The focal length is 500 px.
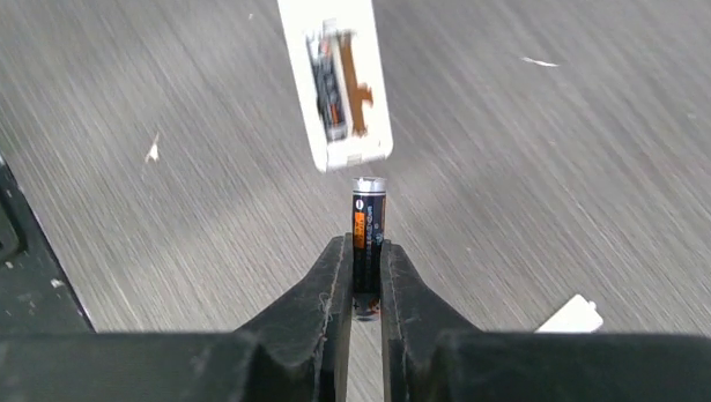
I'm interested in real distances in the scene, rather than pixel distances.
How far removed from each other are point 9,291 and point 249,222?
0.597ft

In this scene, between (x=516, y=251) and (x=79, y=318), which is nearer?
(x=516, y=251)

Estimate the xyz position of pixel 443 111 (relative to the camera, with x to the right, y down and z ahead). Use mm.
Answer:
(64, -65, 360)

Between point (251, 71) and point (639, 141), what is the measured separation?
0.287 m

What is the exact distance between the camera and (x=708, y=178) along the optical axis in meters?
0.333

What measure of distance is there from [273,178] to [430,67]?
0.464ft

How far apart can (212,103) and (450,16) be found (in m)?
0.191

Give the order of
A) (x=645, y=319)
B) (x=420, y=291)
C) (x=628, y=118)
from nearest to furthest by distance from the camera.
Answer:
(x=420, y=291) → (x=645, y=319) → (x=628, y=118)

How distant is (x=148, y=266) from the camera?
36.5 cm

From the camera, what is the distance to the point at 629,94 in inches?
13.71

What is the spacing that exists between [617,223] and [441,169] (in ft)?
0.416

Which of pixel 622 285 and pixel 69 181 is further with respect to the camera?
pixel 69 181

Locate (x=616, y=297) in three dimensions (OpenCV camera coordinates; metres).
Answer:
(0.176, 0.065, 0.328)

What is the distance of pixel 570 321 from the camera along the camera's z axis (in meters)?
0.327

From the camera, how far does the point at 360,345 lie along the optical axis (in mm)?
341

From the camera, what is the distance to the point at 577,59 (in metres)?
0.356

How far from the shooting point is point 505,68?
360 mm

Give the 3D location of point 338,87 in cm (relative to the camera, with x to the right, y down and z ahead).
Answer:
(-0.7, -4.6, 20.3)

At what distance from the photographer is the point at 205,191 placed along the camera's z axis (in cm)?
37.0

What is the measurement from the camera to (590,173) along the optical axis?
342mm

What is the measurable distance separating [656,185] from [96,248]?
15.80 inches

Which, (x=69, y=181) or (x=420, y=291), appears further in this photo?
(x=69, y=181)

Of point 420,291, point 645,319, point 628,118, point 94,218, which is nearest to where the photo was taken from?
point 420,291
